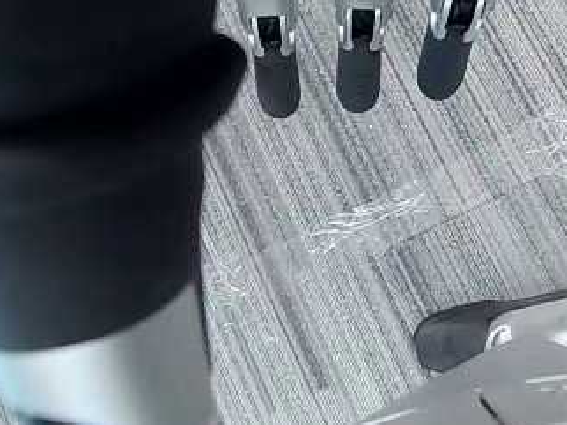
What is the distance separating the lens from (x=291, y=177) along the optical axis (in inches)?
24.96

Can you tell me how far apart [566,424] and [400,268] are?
1.567ft

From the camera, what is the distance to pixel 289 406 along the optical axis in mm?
605

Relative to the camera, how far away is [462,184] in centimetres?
57.2

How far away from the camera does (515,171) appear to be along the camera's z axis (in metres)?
0.557

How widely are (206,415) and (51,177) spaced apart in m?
0.040

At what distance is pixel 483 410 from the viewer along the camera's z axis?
12.2cm

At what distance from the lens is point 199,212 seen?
0.065m

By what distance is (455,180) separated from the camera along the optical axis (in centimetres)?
57.5

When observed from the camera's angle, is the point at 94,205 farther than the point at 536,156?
No

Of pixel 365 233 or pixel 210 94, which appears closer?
pixel 210 94

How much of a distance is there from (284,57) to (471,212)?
17.73 inches

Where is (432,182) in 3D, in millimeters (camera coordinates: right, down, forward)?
(166, -33, 582)

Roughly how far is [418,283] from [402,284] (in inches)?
0.69

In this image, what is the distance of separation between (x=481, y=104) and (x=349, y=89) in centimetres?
42.3

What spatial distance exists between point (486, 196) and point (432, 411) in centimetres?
47.8

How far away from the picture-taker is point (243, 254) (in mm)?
642

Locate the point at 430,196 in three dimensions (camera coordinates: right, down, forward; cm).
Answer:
(16.4, -1.8, 58.1)

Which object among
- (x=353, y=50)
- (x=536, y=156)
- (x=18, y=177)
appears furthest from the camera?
(x=536, y=156)

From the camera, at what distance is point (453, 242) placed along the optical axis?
0.568m

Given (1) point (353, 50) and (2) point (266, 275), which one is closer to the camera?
(1) point (353, 50)

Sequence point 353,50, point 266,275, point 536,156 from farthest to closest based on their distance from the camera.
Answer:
point 266,275, point 536,156, point 353,50

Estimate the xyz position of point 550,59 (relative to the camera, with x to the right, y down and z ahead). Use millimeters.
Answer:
(288, -165, 557)
